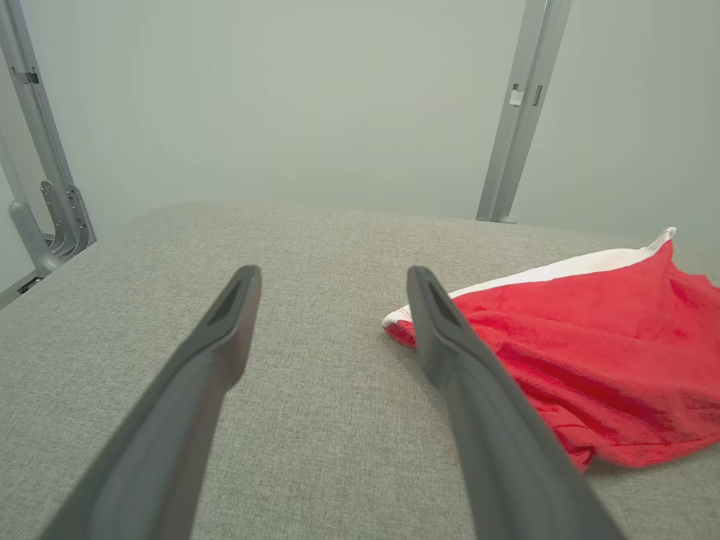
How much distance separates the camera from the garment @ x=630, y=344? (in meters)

About 0.245 m from the camera.

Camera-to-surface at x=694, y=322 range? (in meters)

About 0.283 m.

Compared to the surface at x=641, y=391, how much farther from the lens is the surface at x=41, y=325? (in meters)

The gap is 0.069 m.

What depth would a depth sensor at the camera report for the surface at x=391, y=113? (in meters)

It's about 0.694 m away.

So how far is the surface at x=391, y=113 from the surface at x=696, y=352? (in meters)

Straight line: 0.589 m.

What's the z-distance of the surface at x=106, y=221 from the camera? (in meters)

It's about 0.874 m away.

